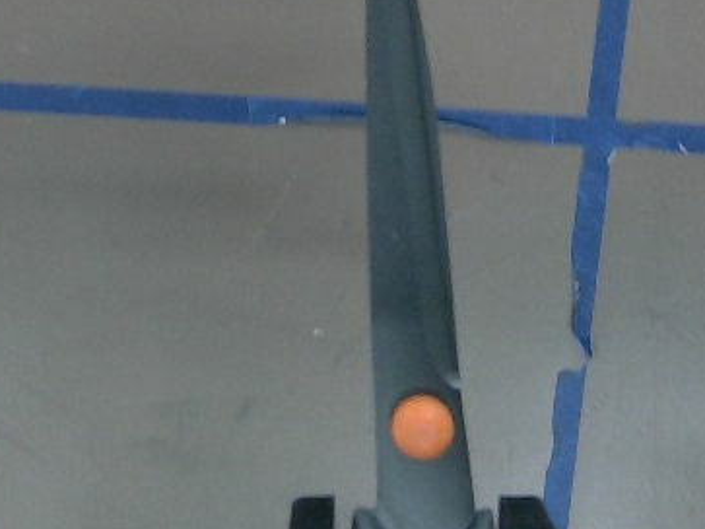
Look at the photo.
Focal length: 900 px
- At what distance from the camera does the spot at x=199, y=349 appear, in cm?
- 32.5cm
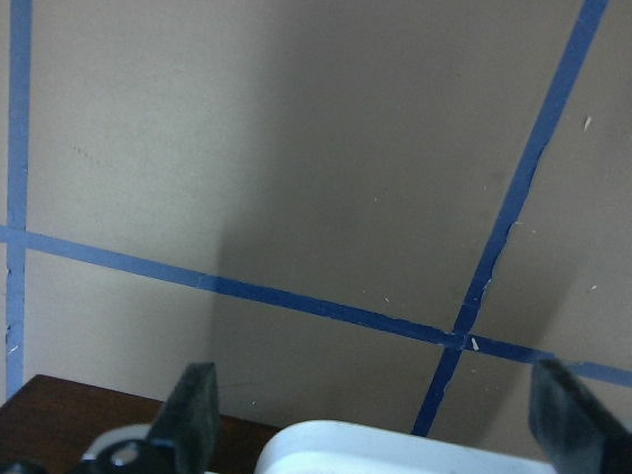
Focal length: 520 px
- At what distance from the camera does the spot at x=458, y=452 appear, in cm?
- 13.6cm
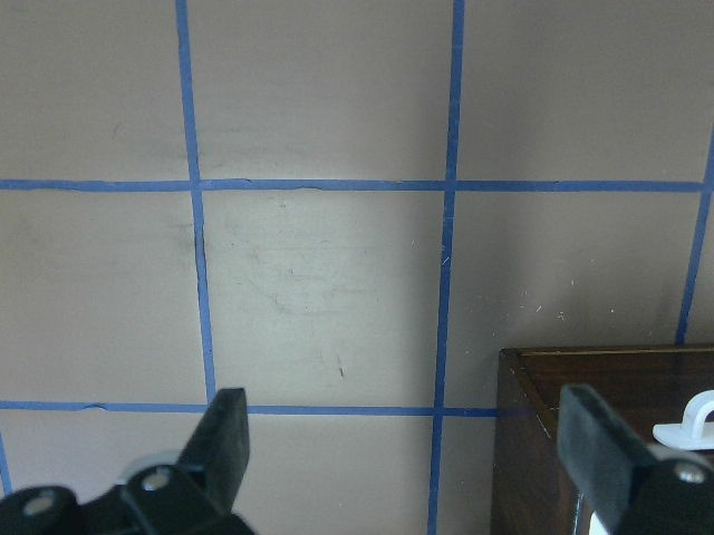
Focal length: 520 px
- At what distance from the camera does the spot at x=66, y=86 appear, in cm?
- 46.6cm
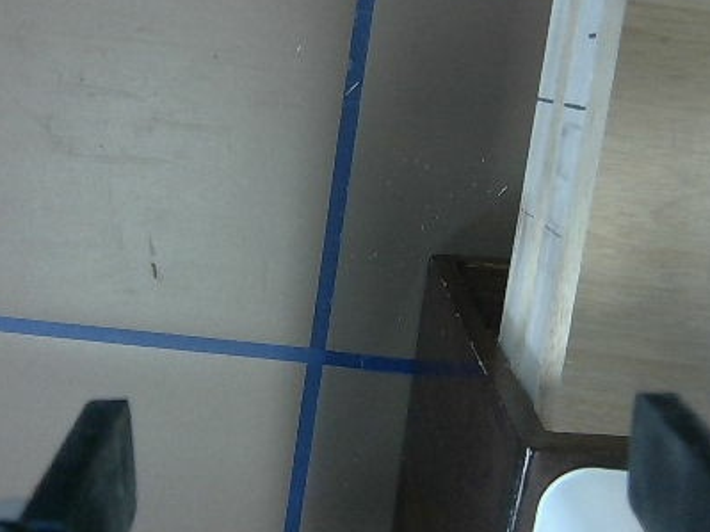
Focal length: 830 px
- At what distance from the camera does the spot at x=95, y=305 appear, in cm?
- 49.1cm
